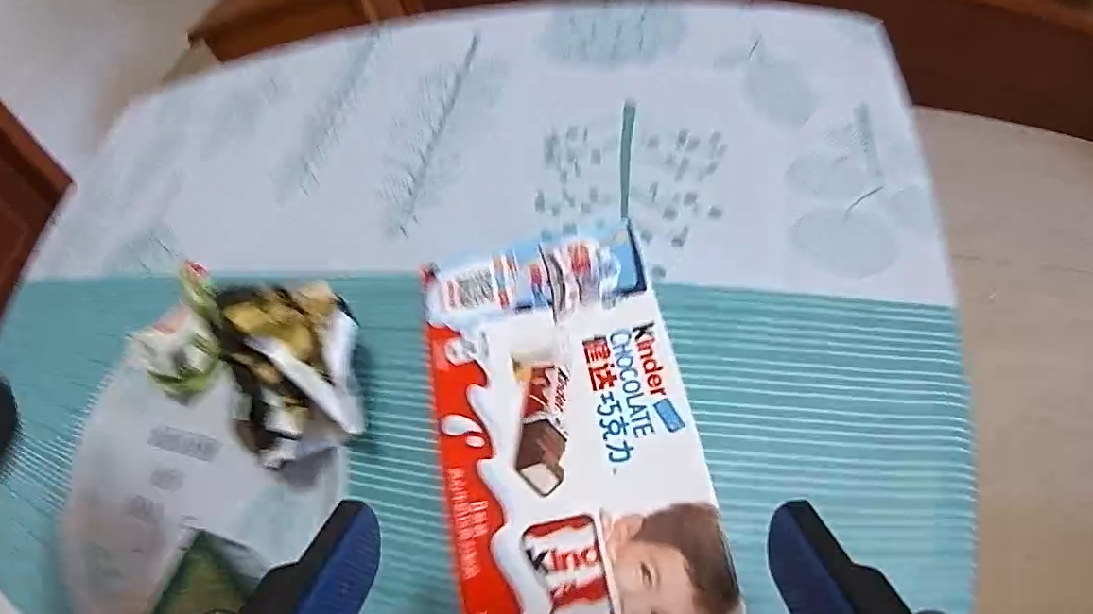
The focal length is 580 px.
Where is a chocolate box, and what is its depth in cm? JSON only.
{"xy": [580, 485], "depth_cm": 17.2}
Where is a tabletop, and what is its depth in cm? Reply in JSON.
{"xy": [806, 362], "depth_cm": 19.1}
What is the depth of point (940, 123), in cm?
103.2
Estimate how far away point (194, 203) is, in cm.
30.4
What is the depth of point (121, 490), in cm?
21.8
